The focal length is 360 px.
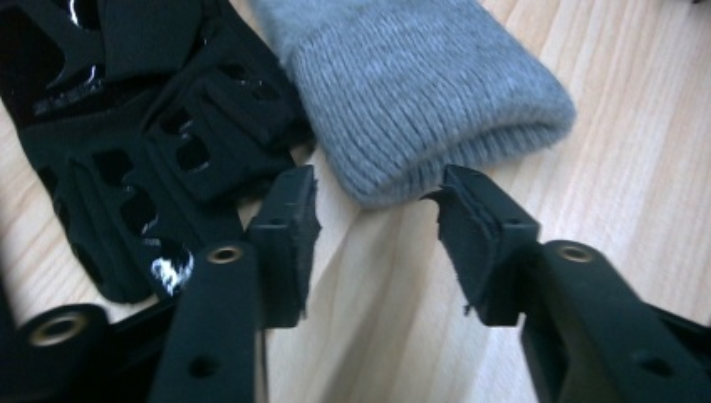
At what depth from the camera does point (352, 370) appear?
10.7 cm

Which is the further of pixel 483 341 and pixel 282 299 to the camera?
pixel 483 341

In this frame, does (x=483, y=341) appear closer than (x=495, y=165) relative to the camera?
Yes

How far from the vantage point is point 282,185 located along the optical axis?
0.09 m

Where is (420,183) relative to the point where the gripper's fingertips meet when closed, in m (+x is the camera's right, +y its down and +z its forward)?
(0.012, -0.012, 0.012)

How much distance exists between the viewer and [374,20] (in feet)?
0.43

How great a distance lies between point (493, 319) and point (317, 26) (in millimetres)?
116

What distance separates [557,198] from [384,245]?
6.7cm

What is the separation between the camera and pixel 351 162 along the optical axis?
11.8 centimetres

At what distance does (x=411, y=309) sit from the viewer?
4.52 inches

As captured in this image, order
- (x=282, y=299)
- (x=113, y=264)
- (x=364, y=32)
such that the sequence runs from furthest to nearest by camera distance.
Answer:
(x=364, y=32) → (x=113, y=264) → (x=282, y=299)

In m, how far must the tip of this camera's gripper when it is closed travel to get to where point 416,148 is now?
0.02

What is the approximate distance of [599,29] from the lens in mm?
174

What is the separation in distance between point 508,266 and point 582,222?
0.07 m

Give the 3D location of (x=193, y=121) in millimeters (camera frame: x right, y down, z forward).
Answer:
(-56, -27, 126)

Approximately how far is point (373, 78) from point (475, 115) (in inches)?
1.40

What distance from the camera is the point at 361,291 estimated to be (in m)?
0.12

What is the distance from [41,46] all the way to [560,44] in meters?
0.23

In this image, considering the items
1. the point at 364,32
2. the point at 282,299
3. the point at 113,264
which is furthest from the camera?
the point at 364,32

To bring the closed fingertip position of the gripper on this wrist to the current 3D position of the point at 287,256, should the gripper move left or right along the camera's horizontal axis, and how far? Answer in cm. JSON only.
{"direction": "left", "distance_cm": 2.4}

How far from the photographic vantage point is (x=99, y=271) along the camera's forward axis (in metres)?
0.11

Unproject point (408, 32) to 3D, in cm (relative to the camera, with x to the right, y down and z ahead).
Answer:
(1.9, -6.0, 12.8)

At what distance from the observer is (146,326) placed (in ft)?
0.21

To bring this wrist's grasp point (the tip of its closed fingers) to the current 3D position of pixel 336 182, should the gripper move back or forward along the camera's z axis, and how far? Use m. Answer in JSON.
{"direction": "forward", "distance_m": 0.023}

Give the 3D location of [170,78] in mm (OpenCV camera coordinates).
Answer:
(-71, -47, 139)

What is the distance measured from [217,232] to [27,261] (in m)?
0.07

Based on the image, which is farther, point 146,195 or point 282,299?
point 146,195
